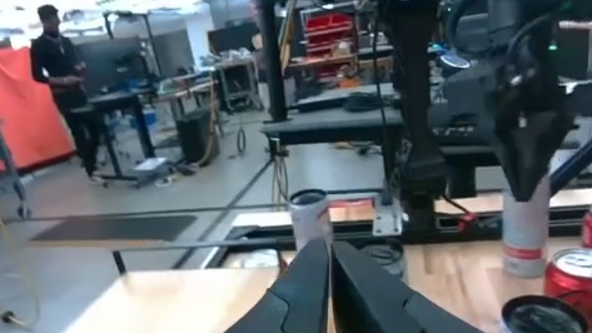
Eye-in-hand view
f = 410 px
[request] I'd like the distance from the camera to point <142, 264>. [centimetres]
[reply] 255.9 centimetres.
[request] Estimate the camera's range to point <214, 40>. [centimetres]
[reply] 531.0 centimetres.
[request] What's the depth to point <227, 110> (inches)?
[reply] 217.1 inches.
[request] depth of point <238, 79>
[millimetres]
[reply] 5544 millimetres.
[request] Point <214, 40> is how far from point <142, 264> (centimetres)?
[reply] 355.8 centimetres.
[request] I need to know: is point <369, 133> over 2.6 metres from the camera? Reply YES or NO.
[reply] NO.
